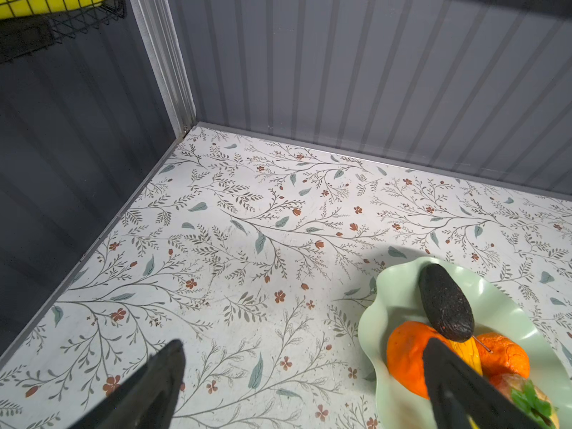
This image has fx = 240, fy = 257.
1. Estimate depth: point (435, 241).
0.411m
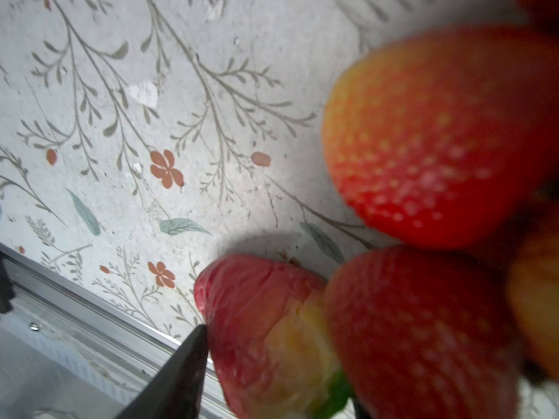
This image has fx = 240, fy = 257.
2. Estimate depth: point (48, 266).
0.179m
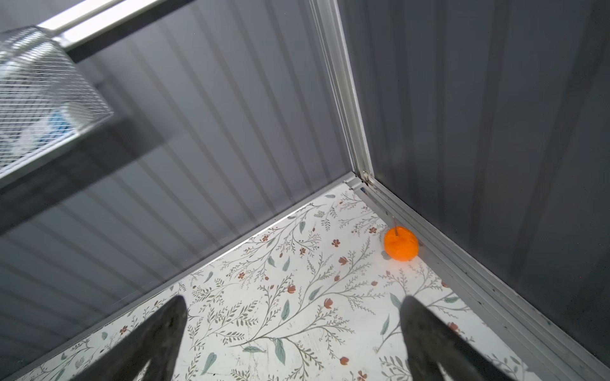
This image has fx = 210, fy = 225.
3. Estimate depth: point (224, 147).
0.452m
